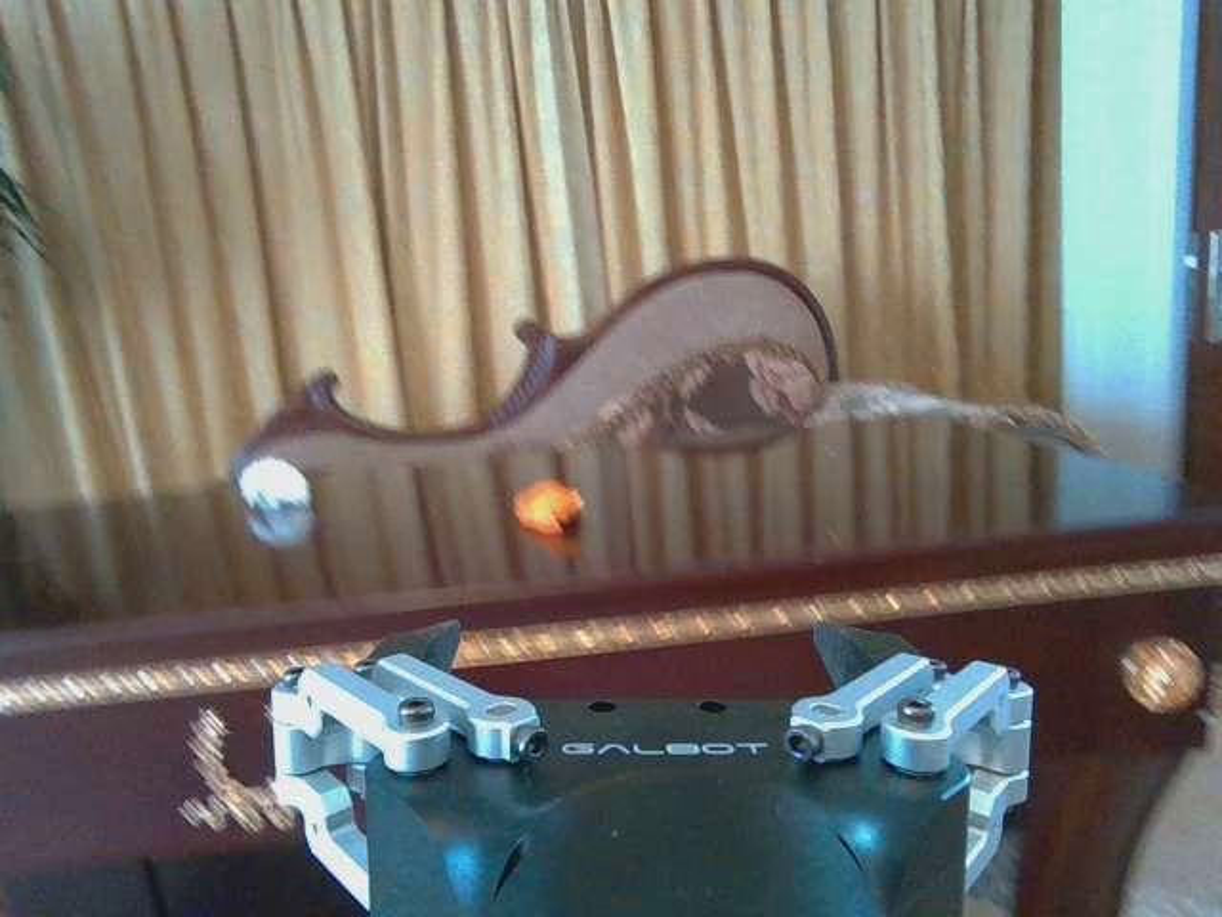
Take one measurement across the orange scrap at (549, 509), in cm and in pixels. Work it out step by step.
Physical size: about 5.2 cm
Edges: (514, 509), (583, 509)
Apparent size = 583 - 514 = 69 px
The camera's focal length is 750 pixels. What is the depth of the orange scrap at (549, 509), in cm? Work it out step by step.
Distance from the camera = focal length * physical size / apparent size = 750 * 5.2 / 69 = 56.5 cm
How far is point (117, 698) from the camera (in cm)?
42.9
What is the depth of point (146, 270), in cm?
242.9
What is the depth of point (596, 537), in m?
0.489
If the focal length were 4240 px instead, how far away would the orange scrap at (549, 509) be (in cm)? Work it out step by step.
Distance from the camera = focal length * physical size / apparent size = 4240 * 5.2 / 69 = 319.5 cm
